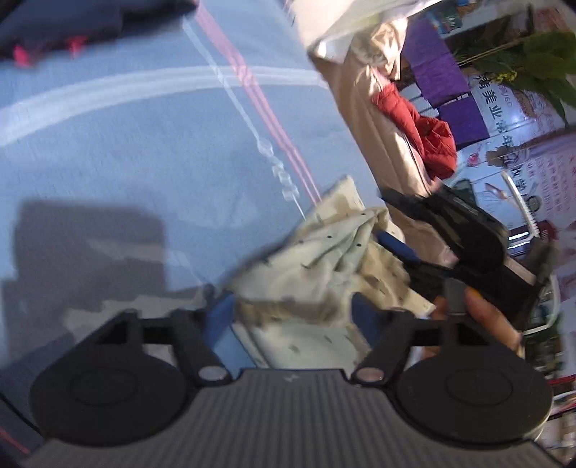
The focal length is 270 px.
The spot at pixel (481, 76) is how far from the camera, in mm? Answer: 2287 mm
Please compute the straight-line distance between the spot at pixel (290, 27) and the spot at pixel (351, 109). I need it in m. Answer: 0.671 m
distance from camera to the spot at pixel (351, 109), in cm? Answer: 94.6 cm
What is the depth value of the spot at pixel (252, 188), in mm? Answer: 198 mm
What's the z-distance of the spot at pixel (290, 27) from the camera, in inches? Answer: 13.2 in
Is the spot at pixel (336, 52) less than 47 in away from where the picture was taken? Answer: Yep
